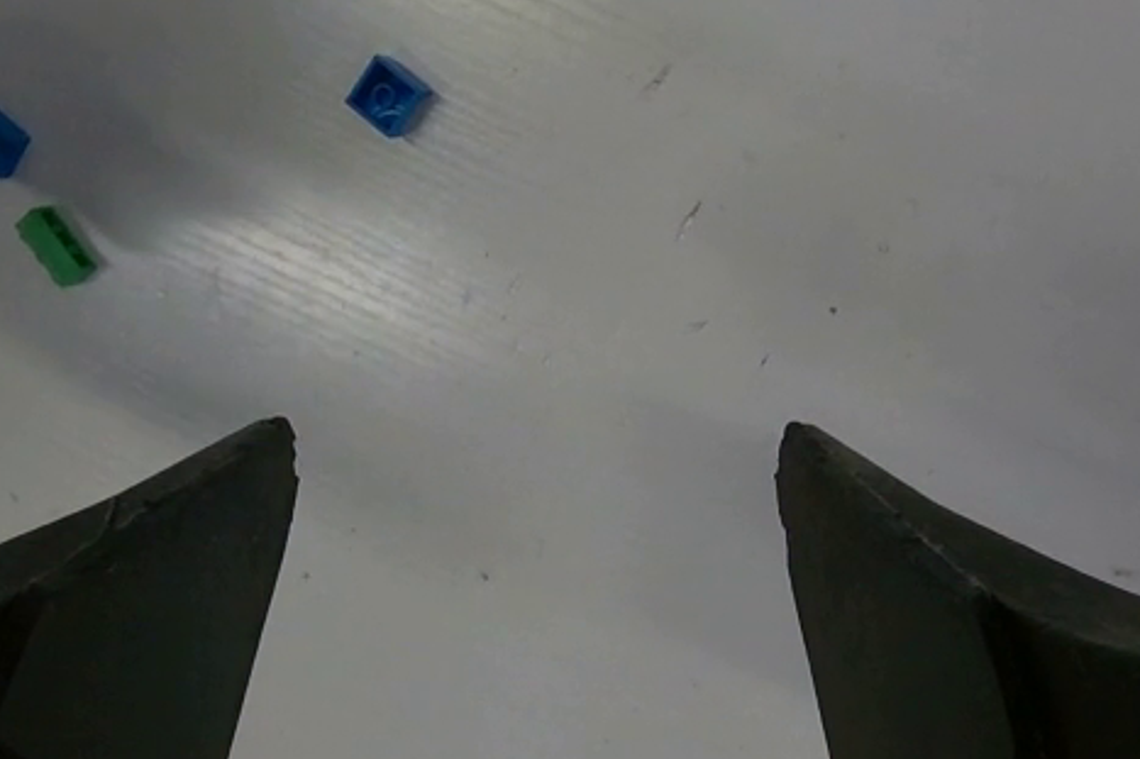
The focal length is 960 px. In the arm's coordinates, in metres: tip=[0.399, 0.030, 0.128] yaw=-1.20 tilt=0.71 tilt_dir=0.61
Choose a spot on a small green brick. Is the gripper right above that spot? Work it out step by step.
Small green brick: pixel (45, 230)
Spot straight below the gripper: (638, 313)
Gap right in the image ≈ -0.180 m
Gap up in the image ≈ 0.021 m
Image right, in the arm's axes = (cos(yaw), sin(yaw)) = (cos(-1.20), sin(-1.20)) = (0.362, -0.932)
Image up, in the arm's axes = (-sin(yaw), cos(yaw)) = (0.932, 0.362)
Move = gap right · image right + gap up · image up = -0.180 · (0.362, -0.932) + 0.021 · (0.932, 0.362) = (-0.046, 0.175) m
Target = tip + move = (0.399, 0.030) + (-0.046, 0.175) = (0.353, 0.205) m
Distance to move = √((-0.046)² + 0.175²) = 0.181 m
Lined up (within 0.02 m)? 0.181 ≥ 0.02, so no
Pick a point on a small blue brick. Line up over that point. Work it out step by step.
Small blue brick: pixel (391, 96)
Spot straight below the gripper: (638, 313)
Gap right in the image ≈ -0.065 m
Gap up in the image ≈ 0.059 m
Image right, in the arm's axes = (cos(yaw), sin(yaw)) = (cos(-1.20), sin(-1.20)) = (0.362, -0.932)
Image up, in the arm's axes = (-sin(yaw), cos(yaw)) = (0.932, 0.362)
Move = gap right · image right + gap up · image up = -0.065 · (0.362, -0.932) + 0.059 · (0.932, 0.362) = (0.031, 0.082) m
Target = tip + move = (0.399, 0.030) + (0.031, 0.082) = (0.430, 0.112) m
Distance to move = √(0.031² + 0.082²) = 0.088 m
Lined up already (within 0.02 m)? 0.088 ≥ 0.02, so no
